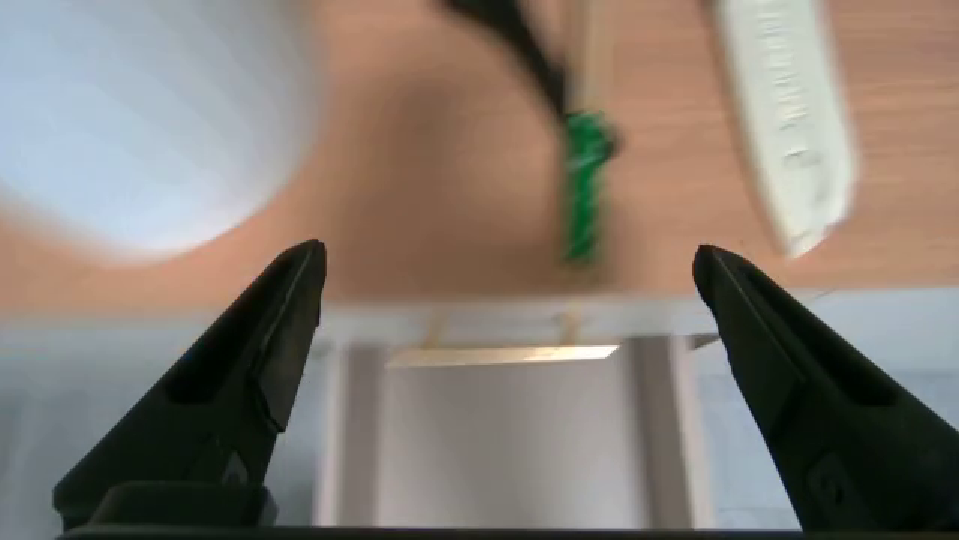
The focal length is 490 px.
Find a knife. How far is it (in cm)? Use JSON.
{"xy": [787, 120], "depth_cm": 23.5}
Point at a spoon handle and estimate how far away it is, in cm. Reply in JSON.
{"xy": [522, 48], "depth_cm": 26.4}
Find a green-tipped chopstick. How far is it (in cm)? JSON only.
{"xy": [585, 203], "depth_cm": 23.1}
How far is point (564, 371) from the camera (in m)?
0.61
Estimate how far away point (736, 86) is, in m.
0.24
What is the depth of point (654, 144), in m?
0.24
